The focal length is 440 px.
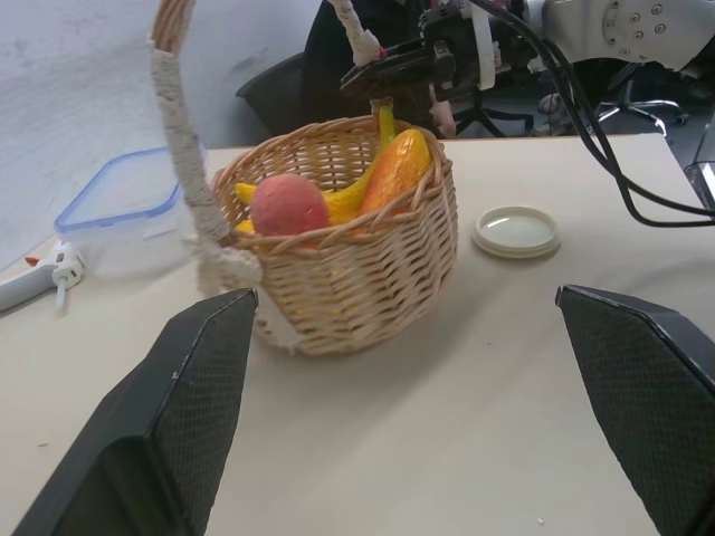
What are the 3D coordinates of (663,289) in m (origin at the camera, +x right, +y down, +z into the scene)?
(0.247, 0.016, 0.350)

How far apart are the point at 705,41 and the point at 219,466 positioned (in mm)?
366

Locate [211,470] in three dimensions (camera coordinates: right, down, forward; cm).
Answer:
(-2.4, 3.3, 7.2)

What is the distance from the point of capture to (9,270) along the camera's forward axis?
1.784ft

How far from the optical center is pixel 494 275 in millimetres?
401

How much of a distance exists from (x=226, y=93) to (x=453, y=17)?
69.8 cm

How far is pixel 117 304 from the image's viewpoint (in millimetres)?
478

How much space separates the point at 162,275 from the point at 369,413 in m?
0.327

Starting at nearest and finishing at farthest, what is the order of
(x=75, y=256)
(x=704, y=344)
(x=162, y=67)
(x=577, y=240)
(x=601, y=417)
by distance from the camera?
(x=704, y=344)
(x=601, y=417)
(x=162, y=67)
(x=577, y=240)
(x=75, y=256)

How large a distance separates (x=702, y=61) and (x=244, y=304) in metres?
0.345

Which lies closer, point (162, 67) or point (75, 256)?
point (162, 67)

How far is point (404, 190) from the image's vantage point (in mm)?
301

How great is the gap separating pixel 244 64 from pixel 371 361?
2.599 ft

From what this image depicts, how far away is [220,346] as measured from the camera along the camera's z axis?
7.9 cm

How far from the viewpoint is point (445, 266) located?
0.334 meters

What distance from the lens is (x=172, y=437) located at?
0.200 ft

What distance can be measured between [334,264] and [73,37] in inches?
24.71

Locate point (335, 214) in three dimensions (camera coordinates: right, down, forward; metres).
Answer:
(-0.017, -0.043, 0.342)

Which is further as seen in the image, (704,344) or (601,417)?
(601,417)

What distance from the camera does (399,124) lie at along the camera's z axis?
0.353 metres

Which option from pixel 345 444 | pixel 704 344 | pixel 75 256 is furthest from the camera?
pixel 75 256

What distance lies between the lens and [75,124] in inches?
24.91
